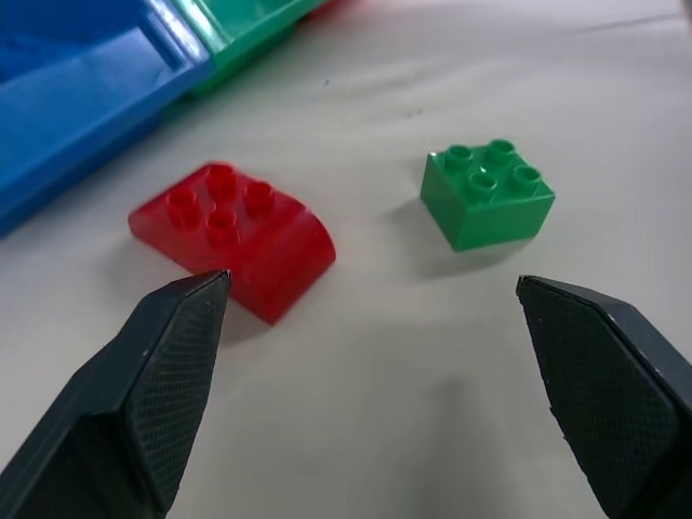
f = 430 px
1. If a tracker's offset is estimated x minus true x (rightward positive), and it put the estimate on the red block at 222,218 when the truth was the green block at 487,199, is the offset negative or positive?
negative
2. A person stands in front of the camera, facing it. Which of their hands, right or left, is nearer to the red block at 222,218?
right
3. Pulling the green block at 487,199 to centre it in the picture: is the leading edge its left or right side?
left
